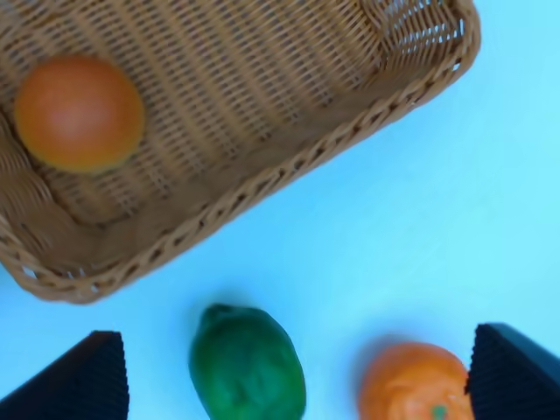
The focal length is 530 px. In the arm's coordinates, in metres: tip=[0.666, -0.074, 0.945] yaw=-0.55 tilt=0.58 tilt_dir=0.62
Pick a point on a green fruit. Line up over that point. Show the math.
Green fruit: pixel (247, 367)
Where the gripper would land: (205, 305)
Offset right in the picture ≈ 0.017 m
Offset up in the picture ≈ -0.030 m
Picture right, in the arm's axes = (cos(yaw), sin(yaw)) = (cos(-0.55), sin(-0.55)) = (0.853, -0.523)
Picture up, in the arm's axes = (-sin(yaw), cos(yaw)) = (0.523, 0.853)
Move = offset right × picture right + offset up × picture up = 0.017 × (0.853, -0.523) + (-0.030) × (0.523, 0.853) = (-0.001, -0.034) m
Target = tip + move = (0.666, -0.074) + (-0.001, -0.034) = (0.665, -0.108) m
Length of the move = √((-0.001)² + (-0.034)²) = 0.034 m
Lined up to begin with (within 0.02 m)? 0.034 ≥ 0.02, so no
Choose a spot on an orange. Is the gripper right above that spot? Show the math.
Orange: pixel (412, 384)
Where the gripper would land: (205, 305)
Offset right in the picture ≈ 0.112 m
Offset up in the picture ≈ -0.044 m
Picture right, in the arm's axes = (cos(yaw), sin(yaw)) = (cos(-0.55), sin(-0.55)) = (0.853, -0.523)
Picture up, in the arm's axes = (-sin(yaw), cos(yaw)) = (0.523, 0.853)
Move = offset right × picture right + offset up × picture up = 0.112 × (0.853, -0.523) + (-0.044) × (0.523, 0.853) = (0.073, -0.096) m
Target = tip + move = (0.666, -0.074) + (0.073, -0.096) = (0.739, -0.170) m
Length of the move = √(0.073² + (-0.096)²) = 0.121 m
Lined up (within 0.02 m)? 0.121 ≥ 0.02, so no
